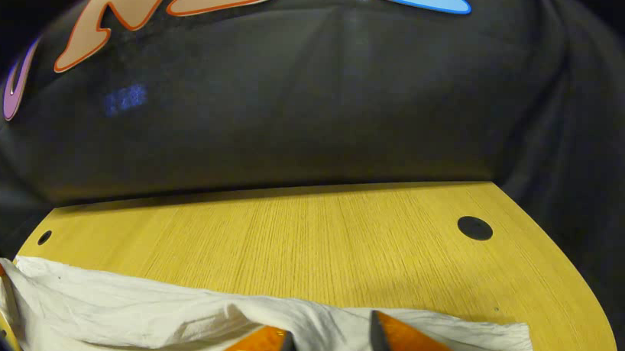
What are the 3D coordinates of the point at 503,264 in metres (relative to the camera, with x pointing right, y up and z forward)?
(0.223, -0.108, 0.205)

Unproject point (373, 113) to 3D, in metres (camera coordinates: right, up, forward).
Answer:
(0.086, 0.105, 0.342)

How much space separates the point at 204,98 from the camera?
32.6 cm

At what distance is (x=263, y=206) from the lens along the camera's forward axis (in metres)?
0.35

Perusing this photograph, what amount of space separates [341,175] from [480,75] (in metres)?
0.32

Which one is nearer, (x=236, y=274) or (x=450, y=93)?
(x=236, y=274)

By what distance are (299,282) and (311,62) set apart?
309 millimetres

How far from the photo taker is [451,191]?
0.37 metres

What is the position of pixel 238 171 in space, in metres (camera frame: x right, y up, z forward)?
(-0.119, 0.010, 0.382)

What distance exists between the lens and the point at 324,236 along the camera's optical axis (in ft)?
0.93

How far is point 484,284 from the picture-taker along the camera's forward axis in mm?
184

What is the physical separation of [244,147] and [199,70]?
158mm

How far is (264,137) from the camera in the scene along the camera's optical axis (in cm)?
35.8

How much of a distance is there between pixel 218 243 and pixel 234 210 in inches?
3.05

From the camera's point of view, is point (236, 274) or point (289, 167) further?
point (289, 167)

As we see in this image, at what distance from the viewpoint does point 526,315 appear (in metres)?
0.13

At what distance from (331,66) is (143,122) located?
12.17 inches

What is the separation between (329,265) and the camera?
235 mm

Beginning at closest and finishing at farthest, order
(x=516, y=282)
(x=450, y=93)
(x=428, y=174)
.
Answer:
(x=516, y=282)
(x=450, y=93)
(x=428, y=174)

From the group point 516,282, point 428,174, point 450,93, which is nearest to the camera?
point 516,282

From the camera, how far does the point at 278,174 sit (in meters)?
0.39

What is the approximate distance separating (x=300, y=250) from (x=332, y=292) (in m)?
0.07

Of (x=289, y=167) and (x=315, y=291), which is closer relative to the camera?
(x=315, y=291)
